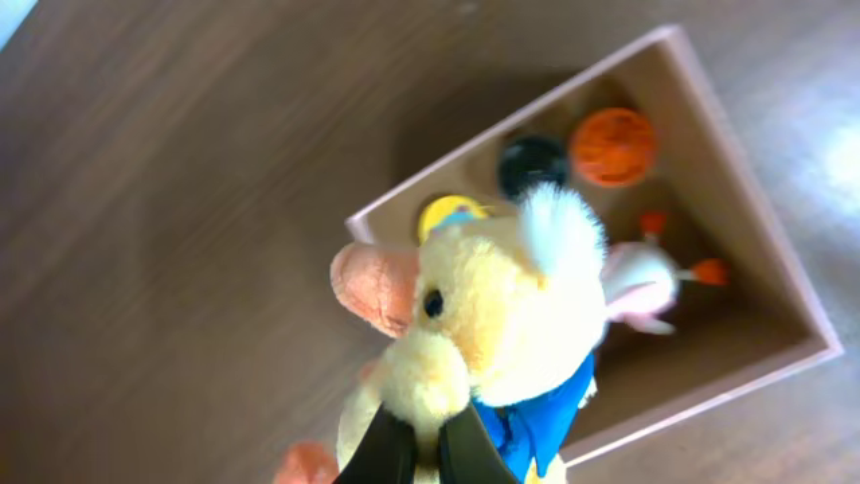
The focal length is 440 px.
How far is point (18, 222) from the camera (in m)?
0.388
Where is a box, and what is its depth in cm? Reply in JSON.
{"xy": [757, 335], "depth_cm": 25.4}
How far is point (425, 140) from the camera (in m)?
0.326
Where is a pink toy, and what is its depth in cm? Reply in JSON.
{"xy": [642, 276], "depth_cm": 27.7}
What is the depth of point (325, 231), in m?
0.350
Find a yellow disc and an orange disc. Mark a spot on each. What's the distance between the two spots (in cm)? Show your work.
Yellow disc: at (449, 206), depth ≈ 32.3 cm
Orange disc: at (613, 143), depth ≈ 28.7 cm
Gap in the image plane ≈ 11.4 cm
Depth gap = 32.3 − 28.7 = 3.6 cm
Straight-line distance = √(gap in the image plane² + depth gap²) = √(11.4² + 3.6²) = 12.0 cm
